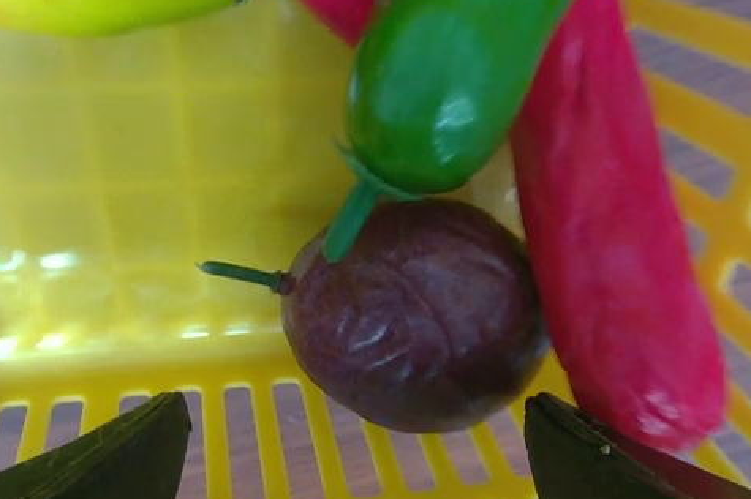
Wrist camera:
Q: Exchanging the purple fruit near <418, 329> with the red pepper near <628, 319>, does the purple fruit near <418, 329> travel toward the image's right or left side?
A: Right.
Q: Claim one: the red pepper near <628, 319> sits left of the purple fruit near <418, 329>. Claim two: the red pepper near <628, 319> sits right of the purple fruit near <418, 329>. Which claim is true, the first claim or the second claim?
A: The second claim.
